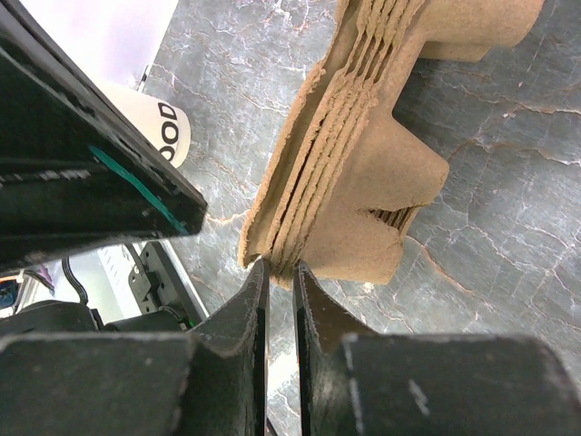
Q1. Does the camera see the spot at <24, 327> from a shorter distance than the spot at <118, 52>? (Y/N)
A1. Y

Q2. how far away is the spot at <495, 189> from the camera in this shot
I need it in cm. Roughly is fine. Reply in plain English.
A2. 17 centimetres, roughly.

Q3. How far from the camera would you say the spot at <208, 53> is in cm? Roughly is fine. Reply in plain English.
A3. Maybe 31 centimetres.

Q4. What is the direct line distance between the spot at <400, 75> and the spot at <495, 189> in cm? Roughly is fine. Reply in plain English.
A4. About 8 centimetres, straight-line.

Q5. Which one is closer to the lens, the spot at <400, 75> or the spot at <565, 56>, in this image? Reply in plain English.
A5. The spot at <400, 75> is nearer.

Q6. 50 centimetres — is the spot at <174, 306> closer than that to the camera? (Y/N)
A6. Y

